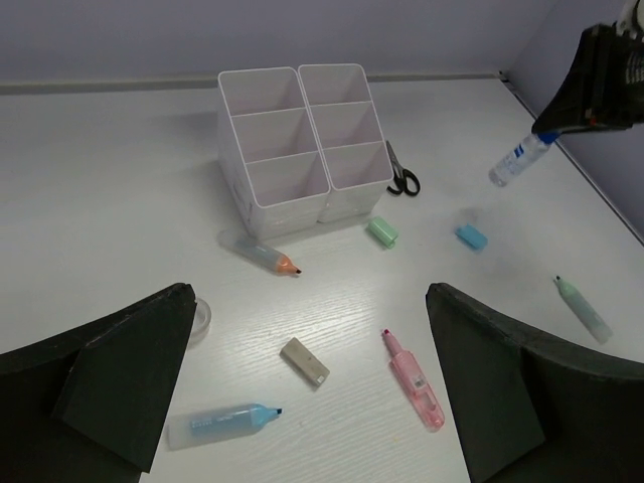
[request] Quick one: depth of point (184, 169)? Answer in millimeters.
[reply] Approximately 511 millimeters
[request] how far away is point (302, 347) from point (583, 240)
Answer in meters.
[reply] Approximately 0.515 meters
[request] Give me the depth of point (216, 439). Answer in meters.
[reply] Approximately 0.357 meters
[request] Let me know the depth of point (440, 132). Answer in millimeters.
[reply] Approximately 699 millimeters
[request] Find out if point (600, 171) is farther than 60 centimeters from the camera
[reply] Yes
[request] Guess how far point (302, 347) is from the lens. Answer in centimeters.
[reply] Approximately 41.8 centimeters
